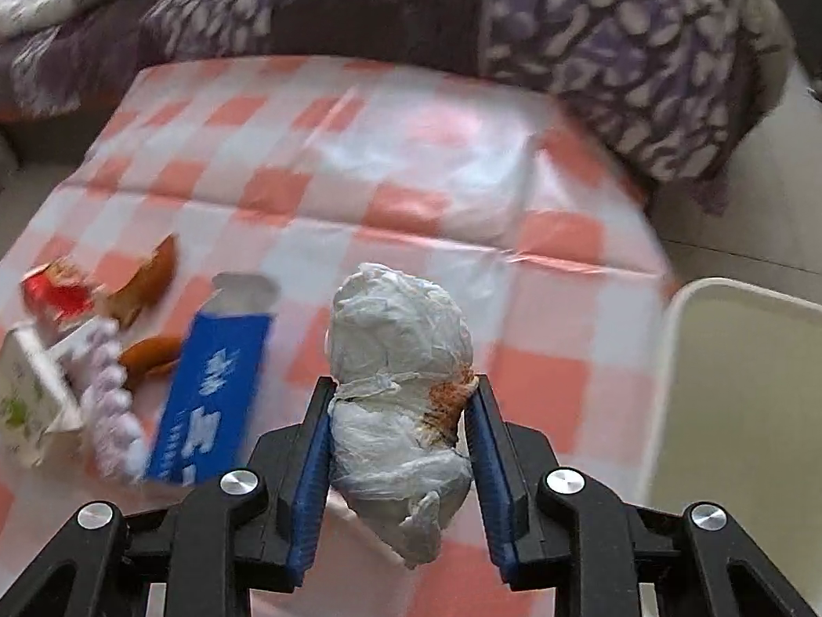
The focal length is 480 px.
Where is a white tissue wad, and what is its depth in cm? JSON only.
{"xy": [398, 381], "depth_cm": 10.5}
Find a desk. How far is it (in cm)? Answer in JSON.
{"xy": [445, 201], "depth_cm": 34.7}
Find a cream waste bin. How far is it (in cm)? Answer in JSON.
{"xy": [790, 389], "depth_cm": 23.1}
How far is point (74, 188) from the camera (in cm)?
45.6
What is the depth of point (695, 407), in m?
0.234
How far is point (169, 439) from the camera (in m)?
0.226
